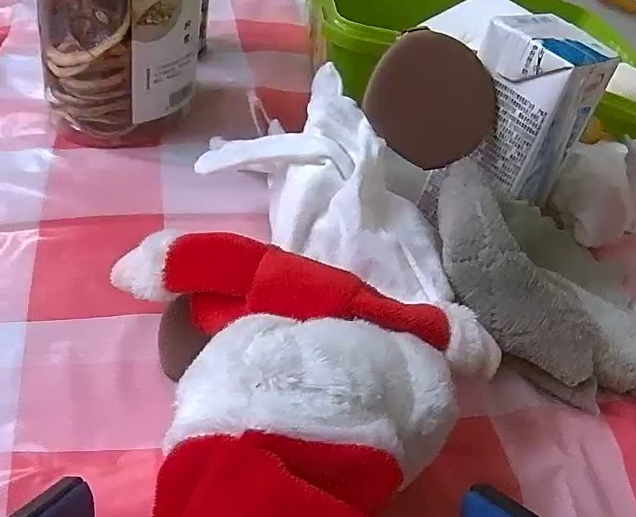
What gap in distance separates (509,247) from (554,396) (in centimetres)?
6.3

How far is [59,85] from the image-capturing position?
0.267 metres

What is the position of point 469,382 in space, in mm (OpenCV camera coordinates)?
(55, 44, 211)

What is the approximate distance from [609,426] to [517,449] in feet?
0.156

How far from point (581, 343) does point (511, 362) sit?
30 mm

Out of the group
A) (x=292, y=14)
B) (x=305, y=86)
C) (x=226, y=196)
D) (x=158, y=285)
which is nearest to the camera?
(x=158, y=285)

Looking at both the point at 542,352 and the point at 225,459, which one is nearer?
the point at 225,459

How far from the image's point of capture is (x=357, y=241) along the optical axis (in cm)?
20.0

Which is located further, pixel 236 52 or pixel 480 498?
pixel 236 52

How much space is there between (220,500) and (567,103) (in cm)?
19.3

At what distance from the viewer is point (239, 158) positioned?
0.235 metres

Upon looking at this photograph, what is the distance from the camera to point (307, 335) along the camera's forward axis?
0.142 m

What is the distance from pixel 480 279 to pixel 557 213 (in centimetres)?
11.1

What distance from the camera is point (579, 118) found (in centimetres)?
24.2

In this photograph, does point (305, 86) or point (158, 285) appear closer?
point (158, 285)

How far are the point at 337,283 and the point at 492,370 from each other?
0.179 ft

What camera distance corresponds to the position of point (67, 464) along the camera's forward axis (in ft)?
0.541

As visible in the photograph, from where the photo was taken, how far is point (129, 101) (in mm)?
269

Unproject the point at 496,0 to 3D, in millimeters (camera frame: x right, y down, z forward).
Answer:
(112, -165, 345)

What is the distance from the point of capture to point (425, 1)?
1.452 feet

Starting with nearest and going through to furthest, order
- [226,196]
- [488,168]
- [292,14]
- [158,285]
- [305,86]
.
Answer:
[158,285] → [488,168] → [226,196] → [305,86] → [292,14]

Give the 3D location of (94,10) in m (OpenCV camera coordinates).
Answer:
(-0.094, -0.111, 0.235)

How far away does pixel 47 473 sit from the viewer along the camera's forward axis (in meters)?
0.161
